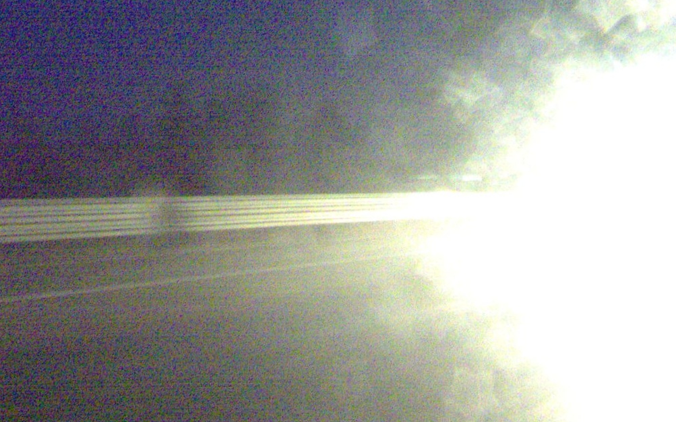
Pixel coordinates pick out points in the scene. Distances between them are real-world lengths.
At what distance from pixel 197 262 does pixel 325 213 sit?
20.5 ft

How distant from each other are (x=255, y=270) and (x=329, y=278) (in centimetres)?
126

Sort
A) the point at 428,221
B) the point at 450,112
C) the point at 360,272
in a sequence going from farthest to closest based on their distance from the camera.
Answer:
the point at 450,112 > the point at 428,221 > the point at 360,272

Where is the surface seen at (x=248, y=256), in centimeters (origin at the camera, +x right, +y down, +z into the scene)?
(-166, 82, 1240)

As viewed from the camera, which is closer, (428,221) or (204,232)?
(204,232)

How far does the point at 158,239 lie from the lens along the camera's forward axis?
46.9 feet

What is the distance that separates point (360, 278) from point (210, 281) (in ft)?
7.18

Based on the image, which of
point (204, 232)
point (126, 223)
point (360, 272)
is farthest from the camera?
point (204, 232)

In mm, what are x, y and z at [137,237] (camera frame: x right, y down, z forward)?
(-4418, 586, 14419)

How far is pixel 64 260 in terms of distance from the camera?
11.3 m

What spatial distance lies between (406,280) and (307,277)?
1420 millimetres

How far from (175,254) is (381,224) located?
7892 mm

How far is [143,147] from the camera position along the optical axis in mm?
17753

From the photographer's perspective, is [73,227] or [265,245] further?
[265,245]

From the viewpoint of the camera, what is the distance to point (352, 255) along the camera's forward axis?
13.1 m

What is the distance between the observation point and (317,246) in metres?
14.4

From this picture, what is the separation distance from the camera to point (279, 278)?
9827 mm

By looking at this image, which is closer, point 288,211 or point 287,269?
point 287,269

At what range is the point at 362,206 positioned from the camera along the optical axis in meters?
18.2

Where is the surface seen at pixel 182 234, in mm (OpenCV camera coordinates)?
(-3632, 542, 15376)

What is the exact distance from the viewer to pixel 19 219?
11.0 metres

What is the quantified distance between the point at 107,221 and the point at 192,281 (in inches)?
149

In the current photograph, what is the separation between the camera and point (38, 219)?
1128 centimetres
